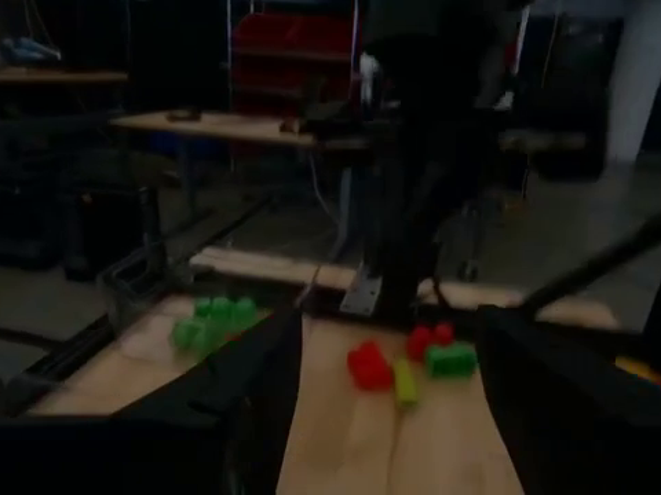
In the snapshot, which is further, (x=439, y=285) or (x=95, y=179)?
(x=95, y=179)

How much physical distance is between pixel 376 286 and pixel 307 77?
122.70 inches

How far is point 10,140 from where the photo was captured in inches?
113.88

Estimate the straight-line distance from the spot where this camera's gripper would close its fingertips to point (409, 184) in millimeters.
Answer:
163

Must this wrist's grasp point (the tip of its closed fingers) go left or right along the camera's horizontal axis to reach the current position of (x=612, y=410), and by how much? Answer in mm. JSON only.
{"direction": "right", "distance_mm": 22}

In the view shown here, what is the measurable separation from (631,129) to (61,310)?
17.941 ft

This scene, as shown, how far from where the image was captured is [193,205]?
3.510m

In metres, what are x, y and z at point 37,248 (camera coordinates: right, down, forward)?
(-1.578, 0.004, 2.477)

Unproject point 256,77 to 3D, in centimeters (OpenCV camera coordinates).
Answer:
(-57.3, -133.2, 353.0)

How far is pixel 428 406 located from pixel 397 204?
1.126 ft

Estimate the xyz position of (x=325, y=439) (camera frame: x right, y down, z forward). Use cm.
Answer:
(-0.5, 20.1, 46.4)

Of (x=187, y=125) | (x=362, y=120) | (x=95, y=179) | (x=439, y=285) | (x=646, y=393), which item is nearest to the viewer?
(x=646, y=393)

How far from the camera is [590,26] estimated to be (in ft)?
14.583

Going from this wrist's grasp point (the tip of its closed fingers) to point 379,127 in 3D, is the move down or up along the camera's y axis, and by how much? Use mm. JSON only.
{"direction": "up", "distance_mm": 93}

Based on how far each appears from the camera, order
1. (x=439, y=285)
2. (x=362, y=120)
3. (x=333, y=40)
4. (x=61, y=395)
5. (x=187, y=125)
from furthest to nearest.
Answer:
(x=333, y=40)
(x=187, y=125)
(x=439, y=285)
(x=61, y=395)
(x=362, y=120)

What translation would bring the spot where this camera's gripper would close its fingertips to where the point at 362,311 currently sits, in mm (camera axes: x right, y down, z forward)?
(33, 76, 560)

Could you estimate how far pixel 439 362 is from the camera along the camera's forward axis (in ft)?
1.827

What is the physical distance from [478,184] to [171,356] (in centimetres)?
46.8

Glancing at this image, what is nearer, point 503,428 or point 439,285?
point 503,428

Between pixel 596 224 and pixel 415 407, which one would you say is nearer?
pixel 415 407

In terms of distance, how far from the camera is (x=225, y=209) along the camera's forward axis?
137.52 inches

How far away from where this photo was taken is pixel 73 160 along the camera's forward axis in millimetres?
3112

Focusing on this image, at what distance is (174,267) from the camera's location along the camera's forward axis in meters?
0.771

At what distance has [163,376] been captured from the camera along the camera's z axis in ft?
1.788

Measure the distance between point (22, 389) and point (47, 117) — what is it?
10.440ft

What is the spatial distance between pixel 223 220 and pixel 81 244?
1.058 meters

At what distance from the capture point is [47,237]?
8.134 ft
